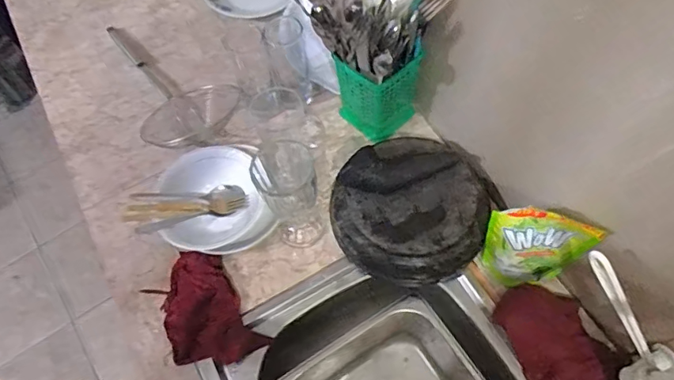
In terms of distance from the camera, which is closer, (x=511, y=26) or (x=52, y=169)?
(x=511, y=26)

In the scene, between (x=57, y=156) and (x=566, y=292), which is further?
(x=57, y=156)

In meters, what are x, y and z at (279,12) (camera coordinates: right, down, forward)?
(-0.108, -0.336, 0.948)

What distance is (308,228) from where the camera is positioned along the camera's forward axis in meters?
0.771

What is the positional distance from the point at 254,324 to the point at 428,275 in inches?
10.10

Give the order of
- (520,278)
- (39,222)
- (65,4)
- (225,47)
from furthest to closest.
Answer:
(39,222) > (65,4) > (225,47) > (520,278)

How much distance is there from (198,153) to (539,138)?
0.500 meters

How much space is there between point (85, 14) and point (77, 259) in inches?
35.34

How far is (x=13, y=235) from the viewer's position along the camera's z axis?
5.665 feet

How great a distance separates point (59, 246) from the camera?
1683 mm

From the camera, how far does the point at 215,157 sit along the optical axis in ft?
2.575

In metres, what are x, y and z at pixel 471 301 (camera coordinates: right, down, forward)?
(0.193, 0.160, 0.722)

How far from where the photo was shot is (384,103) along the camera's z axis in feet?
2.613

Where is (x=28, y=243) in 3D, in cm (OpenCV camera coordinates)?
(-104.9, 18.1, 170.2)

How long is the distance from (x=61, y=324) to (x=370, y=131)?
123.9cm

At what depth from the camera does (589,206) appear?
2.020ft

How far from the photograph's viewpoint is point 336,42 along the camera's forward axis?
706 millimetres

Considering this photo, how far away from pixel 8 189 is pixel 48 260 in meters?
0.392

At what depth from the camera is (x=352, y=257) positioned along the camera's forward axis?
730mm

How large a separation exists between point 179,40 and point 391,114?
460mm

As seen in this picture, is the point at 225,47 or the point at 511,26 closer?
the point at 511,26

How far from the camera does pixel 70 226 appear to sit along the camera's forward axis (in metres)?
1.711

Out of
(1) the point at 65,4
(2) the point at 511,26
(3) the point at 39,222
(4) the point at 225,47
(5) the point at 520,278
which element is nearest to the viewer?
(2) the point at 511,26
